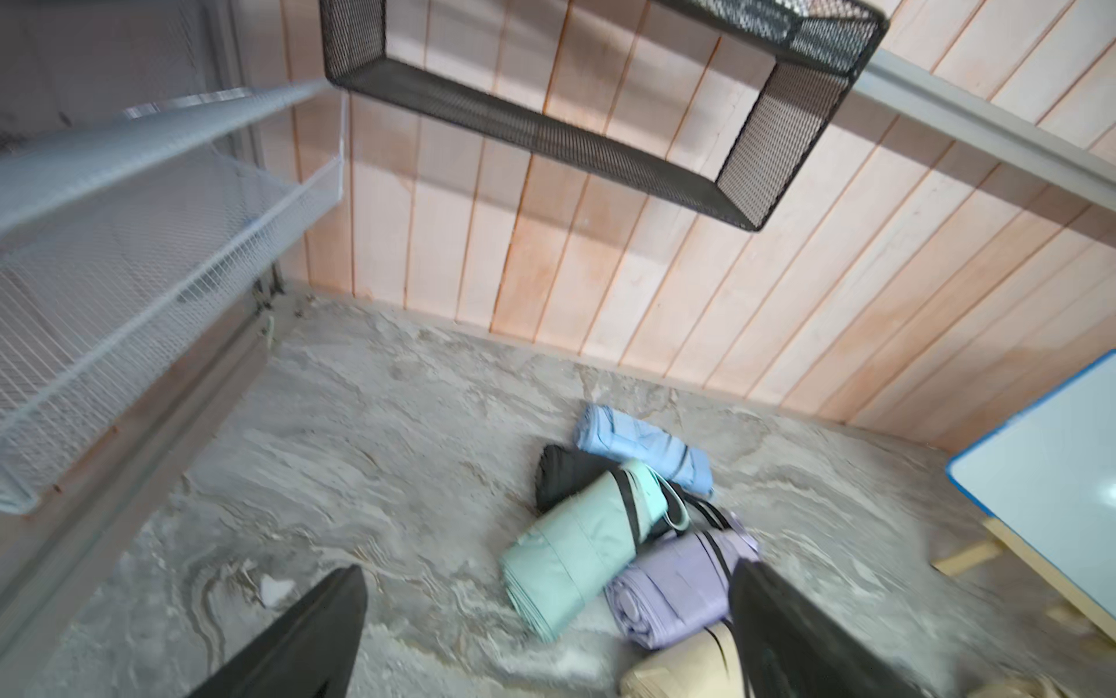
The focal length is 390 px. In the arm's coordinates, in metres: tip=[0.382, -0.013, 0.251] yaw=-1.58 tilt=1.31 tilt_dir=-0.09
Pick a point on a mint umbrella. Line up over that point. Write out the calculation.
Mint umbrella: pixel (573, 550)
Spot straight below the gripper: below the image
Error right in the image: about 0.083 m
Error up in the image: about 0.094 m
Image right, in the arm's axes = (cos(yaw), sin(yaw)) = (cos(-1.58), sin(-1.58)) = (-0.009, -1.000)
Image up, in the arm's axes = (-sin(yaw), cos(yaw)) = (1.000, -0.009)
Move = error right * image right + error up * image up = 0.083 * (-0.009, -1.000) + 0.094 * (1.000, -0.009) = (0.093, -0.084) m
New position = tip + move = (0.382, -0.013) + (0.093, -0.084) = (0.475, -0.097) m
Distance to move = sqrt(0.093^2 + (-0.084)^2) = 0.125 m
Already lined up (within 0.02 m)? 0.125 >= 0.02, so no
